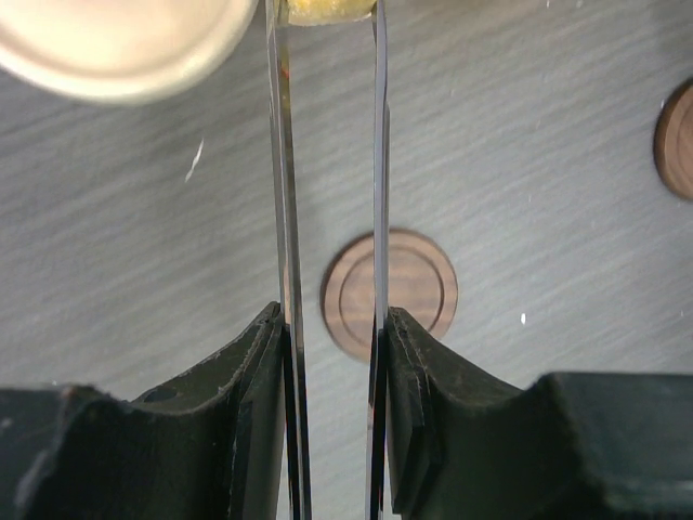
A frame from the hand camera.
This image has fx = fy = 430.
[request] For this photo, is point (x=207, y=66) or point (x=335, y=199) closer to the camera? Reply in plain English.
[reply] The nearer one is point (x=207, y=66).
[request] Is the distance from the camera to point (x=558, y=278) smaller than the distance from the camera to point (x=339, y=35)? Write 1 for yes and 0 for no.
[reply] 0
[request] I'm wondering how far point (x=558, y=278) is from point (x=235, y=260). Give it in cm. Reply in plain English.
[reply] About 22 cm, straight-line.
